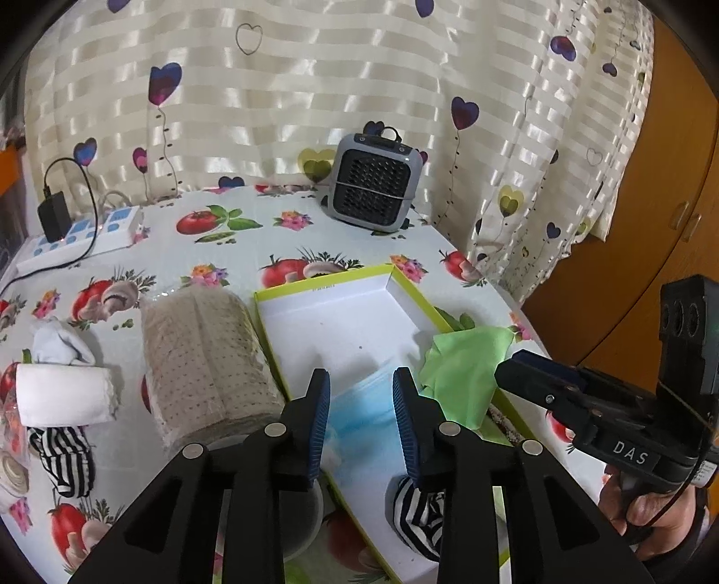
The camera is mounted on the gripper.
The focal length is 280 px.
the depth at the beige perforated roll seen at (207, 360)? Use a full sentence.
The beige perforated roll seen at (207, 360) has a depth from the camera of 0.137 meters.
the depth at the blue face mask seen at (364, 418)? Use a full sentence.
The blue face mask seen at (364, 418) has a depth from the camera of 0.192 meters.
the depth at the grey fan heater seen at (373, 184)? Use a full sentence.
The grey fan heater seen at (373, 184) has a depth from the camera of 0.348 meters.
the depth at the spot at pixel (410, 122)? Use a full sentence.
The spot at pixel (410, 122) has a depth from the camera of 0.428 meters.
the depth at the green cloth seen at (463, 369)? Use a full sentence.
The green cloth seen at (463, 369) has a depth from the camera of 0.190 meters.
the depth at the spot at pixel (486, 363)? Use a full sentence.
The spot at pixel (486, 363) has a depth from the camera of 0.180 meters.
